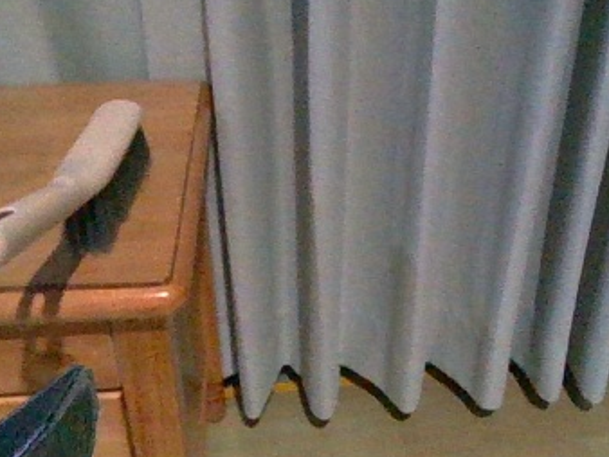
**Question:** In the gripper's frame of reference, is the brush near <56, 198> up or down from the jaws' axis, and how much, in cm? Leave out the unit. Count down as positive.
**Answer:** 12.9

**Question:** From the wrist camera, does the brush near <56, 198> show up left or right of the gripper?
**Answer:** left

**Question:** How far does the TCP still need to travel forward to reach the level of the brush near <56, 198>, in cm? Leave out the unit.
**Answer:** 30.8

